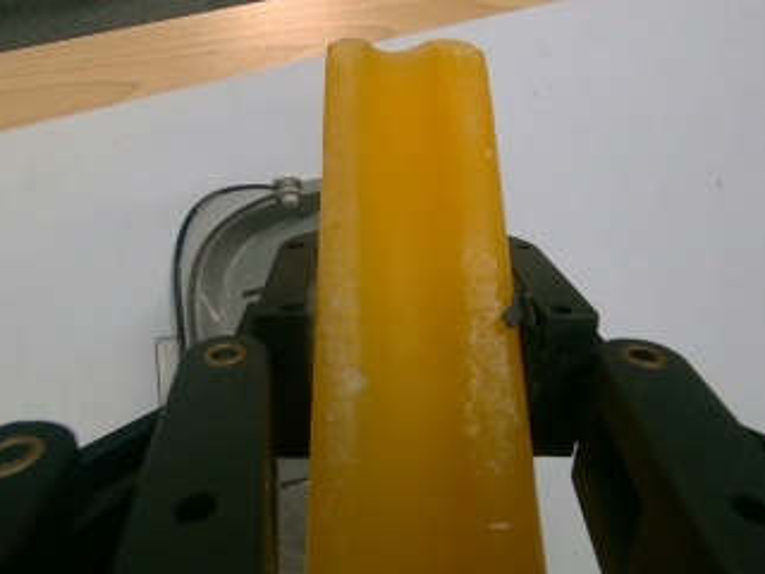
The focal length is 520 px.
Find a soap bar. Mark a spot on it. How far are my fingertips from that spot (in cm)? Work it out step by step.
Where the fingertips would meet: at (393, 264), depth ≈ 10.8 cm
Soap bar: at (421, 508), depth ≈ 7.0 cm
Ahead = object depth - fingertip depth = 7.0 - 10.8 = -3.8 cm
Right of the fingertips ≈ 0.2 cm
Down from the fingertips ≈ 3.4 cm
Distance = √(ahead² + right² + down²) = √((-3.8)² + 0.2² + 3.4²) = 5.1 cm
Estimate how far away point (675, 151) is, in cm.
26.2
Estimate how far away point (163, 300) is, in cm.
20.7
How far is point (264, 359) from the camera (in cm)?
7.7
